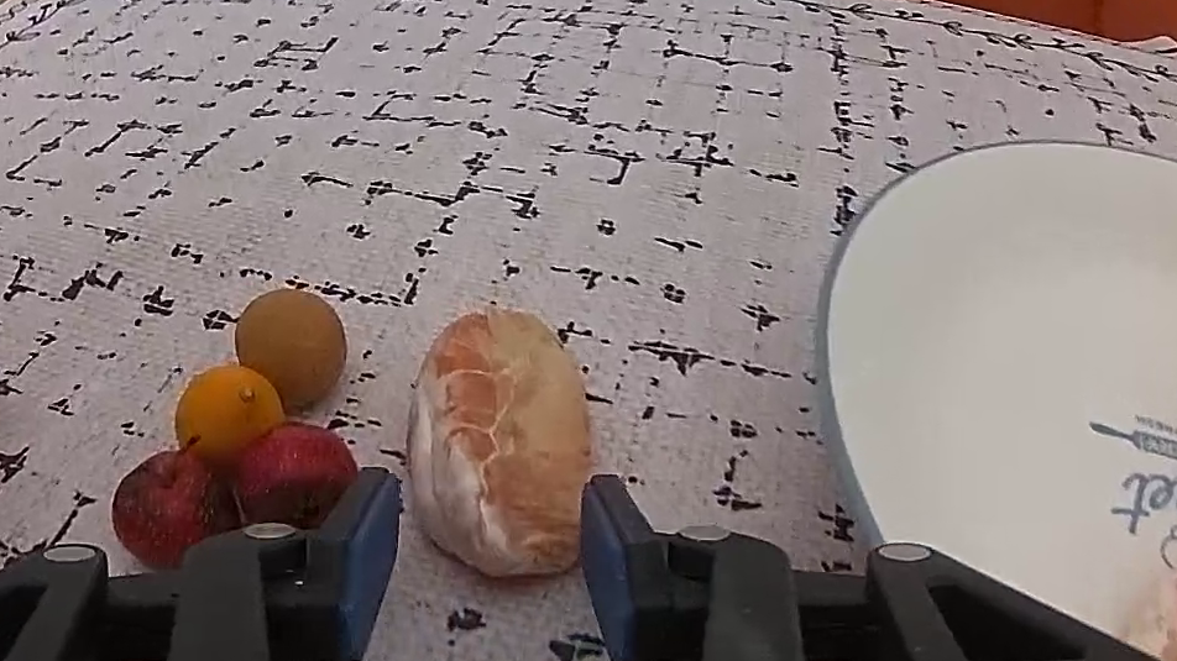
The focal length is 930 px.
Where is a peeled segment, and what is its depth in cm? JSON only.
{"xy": [496, 456], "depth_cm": 15.2}
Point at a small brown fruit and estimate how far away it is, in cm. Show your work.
Position in the image: (289, 339)
Edge pixels: (252, 302), (336, 383)
Size in pixels = √((336 - 252)² + (383 - 302)²) = 117 px
Actual size ≈ 2.6 cm
Distance from the camera = focal length × actual size / size in pixels = 930 × 2.6 / 117 = 20.7 cm
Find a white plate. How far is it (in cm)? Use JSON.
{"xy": [1031, 316], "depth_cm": 20.0}
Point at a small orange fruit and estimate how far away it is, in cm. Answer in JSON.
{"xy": [228, 405], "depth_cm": 17.3}
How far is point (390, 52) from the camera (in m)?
0.348
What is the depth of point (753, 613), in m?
0.077
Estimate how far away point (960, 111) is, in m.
0.298
